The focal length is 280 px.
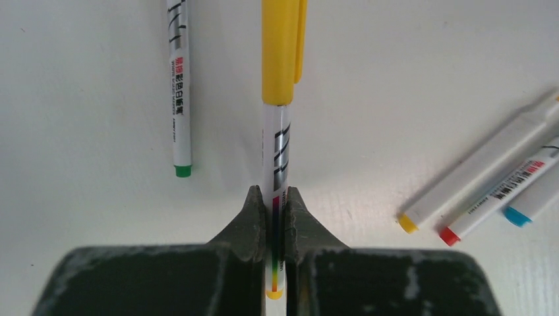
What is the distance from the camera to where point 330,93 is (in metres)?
0.160

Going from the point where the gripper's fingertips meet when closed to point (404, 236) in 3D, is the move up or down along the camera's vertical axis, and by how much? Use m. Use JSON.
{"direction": "down", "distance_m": 0.032}

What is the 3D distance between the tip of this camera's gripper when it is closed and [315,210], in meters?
0.039

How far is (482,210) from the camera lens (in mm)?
165

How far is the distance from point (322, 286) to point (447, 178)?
166 millimetres

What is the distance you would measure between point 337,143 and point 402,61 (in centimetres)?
5.7

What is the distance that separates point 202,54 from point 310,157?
0.278 feet

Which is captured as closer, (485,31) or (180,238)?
(485,31)

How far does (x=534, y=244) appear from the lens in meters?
0.177

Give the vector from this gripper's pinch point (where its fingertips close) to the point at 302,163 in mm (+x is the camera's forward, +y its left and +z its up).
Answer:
(22, -14, 15)

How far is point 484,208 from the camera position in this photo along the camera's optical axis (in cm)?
16.5

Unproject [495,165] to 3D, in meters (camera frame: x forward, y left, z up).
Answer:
(0.164, -0.125, -0.004)

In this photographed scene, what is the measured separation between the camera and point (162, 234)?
0.187 m

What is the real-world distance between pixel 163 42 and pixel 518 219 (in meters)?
0.227

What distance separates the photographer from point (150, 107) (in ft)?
0.544

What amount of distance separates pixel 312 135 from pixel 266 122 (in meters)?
0.071

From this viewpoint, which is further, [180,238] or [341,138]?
[180,238]

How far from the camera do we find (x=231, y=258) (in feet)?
0.130

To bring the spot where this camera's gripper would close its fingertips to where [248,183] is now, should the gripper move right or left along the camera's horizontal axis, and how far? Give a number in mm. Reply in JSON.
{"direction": "left", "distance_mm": 19}

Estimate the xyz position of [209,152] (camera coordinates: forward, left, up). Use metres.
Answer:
(0.171, 0.043, 0.004)

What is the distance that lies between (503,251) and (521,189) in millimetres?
46

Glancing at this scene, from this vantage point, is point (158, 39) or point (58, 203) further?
point (58, 203)

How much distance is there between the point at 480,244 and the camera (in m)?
0.179

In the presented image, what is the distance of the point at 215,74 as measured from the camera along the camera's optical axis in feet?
0.524

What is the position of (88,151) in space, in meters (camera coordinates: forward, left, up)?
(0.174, 0.120, 0.005)
